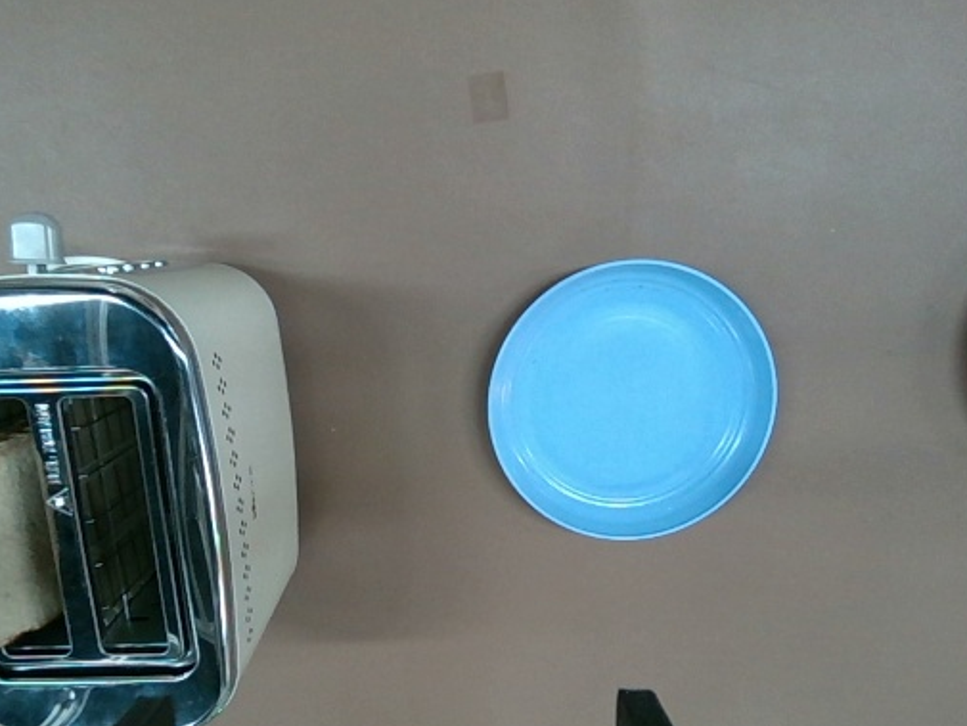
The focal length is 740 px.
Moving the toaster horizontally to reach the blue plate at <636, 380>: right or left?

Right.

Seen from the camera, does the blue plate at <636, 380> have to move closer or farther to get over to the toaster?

Closer.

